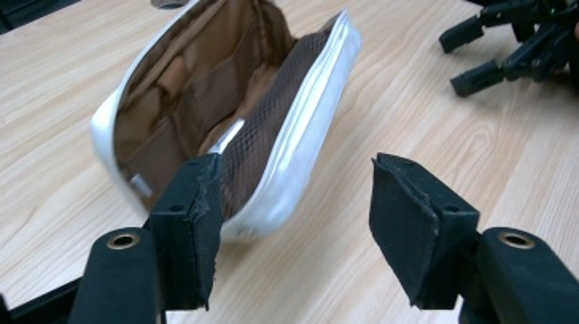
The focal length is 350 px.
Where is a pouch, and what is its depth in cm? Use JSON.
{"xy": [229, 89], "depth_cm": 28.8}
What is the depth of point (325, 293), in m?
0.230
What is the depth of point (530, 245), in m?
0.071
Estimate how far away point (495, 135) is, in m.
0.315
